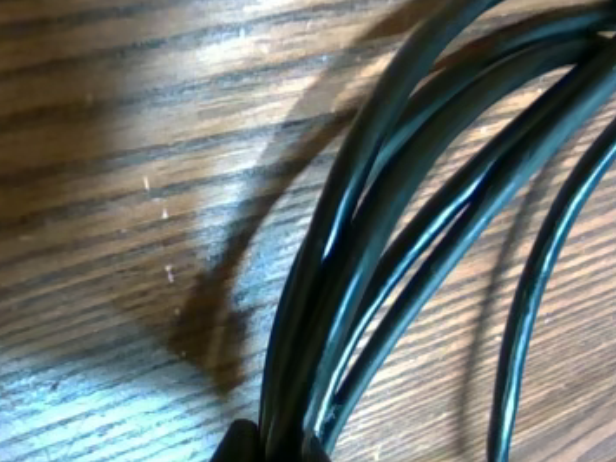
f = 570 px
How far does the camera sit from the spot at pixel [153, 221]? (in millimeters)
Answer: 80 mm.
How far from the spot at pixel [325, 54] is the spot at pixel [491, 452]? (in millimeters)
Answer: 111 mm.
Range to the spot at pixel [325, 54]? (in millimeters)
Answer: 79 mm.
Which one is less deep in the scene, the spot at pixel [134, 153] or the spot at pixel [493, 311]?
Answer: The spot at pixel [134, 153].
Which is further into the scene, the spot at pixel [460, 414] or the spot at pixel [594, 65]?
Answer: The spot at pixel [460, 414].
